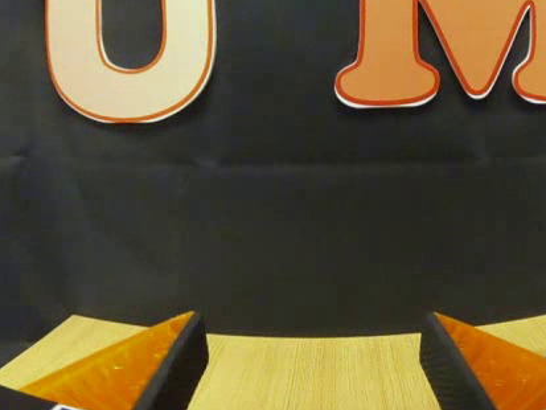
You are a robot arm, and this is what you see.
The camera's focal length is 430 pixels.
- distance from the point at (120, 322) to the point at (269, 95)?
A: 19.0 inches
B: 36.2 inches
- A
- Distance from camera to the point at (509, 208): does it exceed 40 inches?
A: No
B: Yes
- A
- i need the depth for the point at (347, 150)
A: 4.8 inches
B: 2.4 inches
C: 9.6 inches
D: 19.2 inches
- D
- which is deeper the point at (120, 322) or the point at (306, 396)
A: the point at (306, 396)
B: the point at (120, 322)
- B
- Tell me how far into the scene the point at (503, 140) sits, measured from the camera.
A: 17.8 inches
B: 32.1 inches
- A
